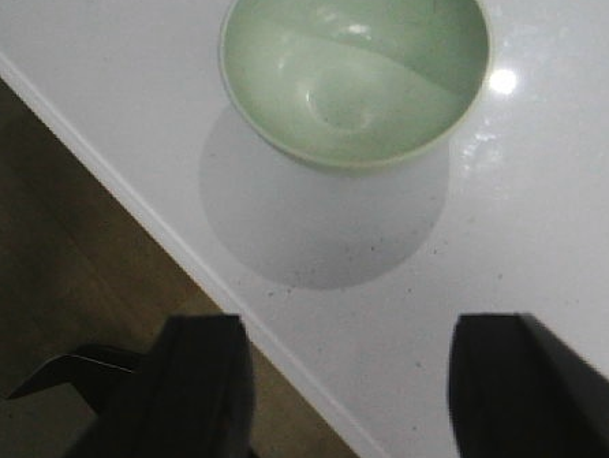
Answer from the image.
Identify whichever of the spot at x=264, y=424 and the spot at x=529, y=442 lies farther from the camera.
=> spot at x=264, y=424
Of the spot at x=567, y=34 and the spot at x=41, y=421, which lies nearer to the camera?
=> spot at x=567, y=34
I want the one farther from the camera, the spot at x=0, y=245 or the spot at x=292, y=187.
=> spot at x=0, y=245
